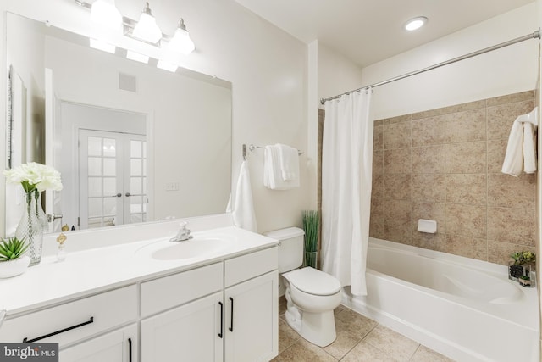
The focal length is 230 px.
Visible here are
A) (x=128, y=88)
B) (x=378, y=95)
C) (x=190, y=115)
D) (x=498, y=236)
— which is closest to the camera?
(x=128, y=88)

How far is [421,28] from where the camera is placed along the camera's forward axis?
212 cm

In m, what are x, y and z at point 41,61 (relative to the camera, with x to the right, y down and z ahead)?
(-1.12, -0.58, 1.12)

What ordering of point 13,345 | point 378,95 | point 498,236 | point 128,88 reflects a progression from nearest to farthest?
1. point 13,345
2. point 128,88
3. point 498,236
4. point 378,95

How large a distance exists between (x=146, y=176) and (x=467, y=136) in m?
2.69

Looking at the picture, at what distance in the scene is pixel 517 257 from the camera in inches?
70.4

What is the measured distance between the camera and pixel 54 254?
1.13m

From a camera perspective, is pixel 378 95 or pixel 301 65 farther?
pixel 378 95

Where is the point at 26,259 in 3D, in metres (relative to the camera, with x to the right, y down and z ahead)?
(-0.96, 0.31, 0.90)

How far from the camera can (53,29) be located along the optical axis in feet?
3.72

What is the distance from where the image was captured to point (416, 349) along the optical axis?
63.1 inches

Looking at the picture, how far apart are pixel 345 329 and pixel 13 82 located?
2.52m

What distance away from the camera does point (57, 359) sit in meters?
0.73

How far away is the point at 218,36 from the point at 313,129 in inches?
47.2

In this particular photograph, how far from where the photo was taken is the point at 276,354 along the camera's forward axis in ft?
4.61

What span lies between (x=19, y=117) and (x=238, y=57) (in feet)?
4.51

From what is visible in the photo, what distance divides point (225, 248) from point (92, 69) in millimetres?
1198

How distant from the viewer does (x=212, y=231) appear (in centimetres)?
164

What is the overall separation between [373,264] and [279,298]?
46.7 inches

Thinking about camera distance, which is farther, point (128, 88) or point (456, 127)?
point (456, 127)

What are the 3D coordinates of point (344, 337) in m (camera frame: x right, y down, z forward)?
(0.55, 1.18, 1.73)

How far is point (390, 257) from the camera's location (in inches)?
99.7

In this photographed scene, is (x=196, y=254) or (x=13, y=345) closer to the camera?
(x=13, y=345)
